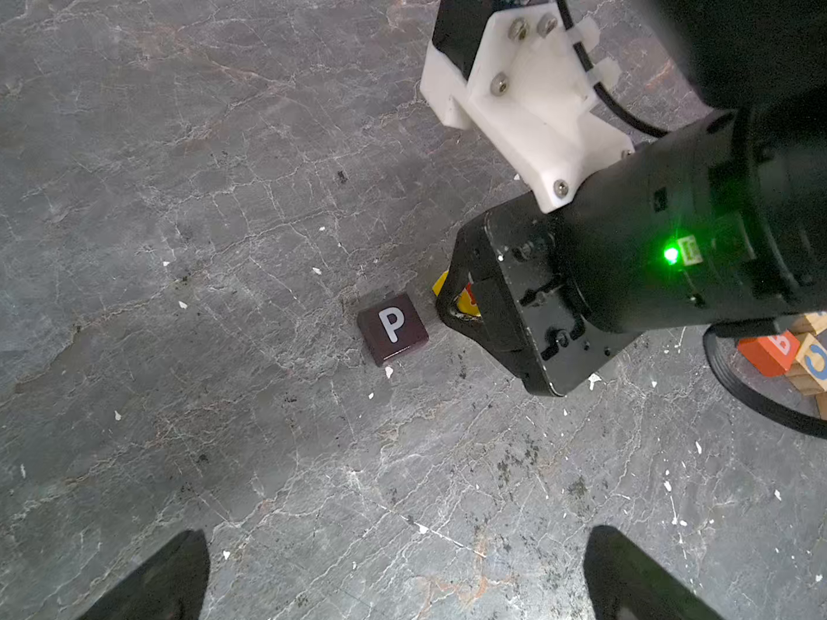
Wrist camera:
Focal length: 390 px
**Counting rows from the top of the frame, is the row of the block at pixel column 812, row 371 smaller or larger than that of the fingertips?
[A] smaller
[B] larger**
[A] smaller

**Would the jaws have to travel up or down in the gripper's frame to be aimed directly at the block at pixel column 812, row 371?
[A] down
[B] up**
[A] down

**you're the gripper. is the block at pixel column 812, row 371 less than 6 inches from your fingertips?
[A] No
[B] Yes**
[A] No

